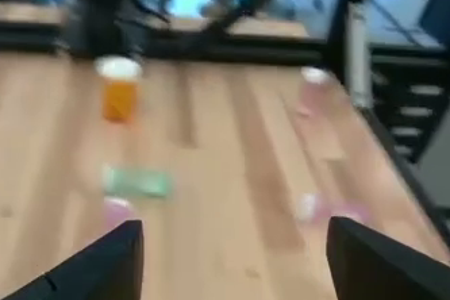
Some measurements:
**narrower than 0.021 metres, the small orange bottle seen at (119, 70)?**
no

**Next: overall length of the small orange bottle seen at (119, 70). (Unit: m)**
0.077

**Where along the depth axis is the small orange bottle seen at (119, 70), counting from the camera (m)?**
0.507

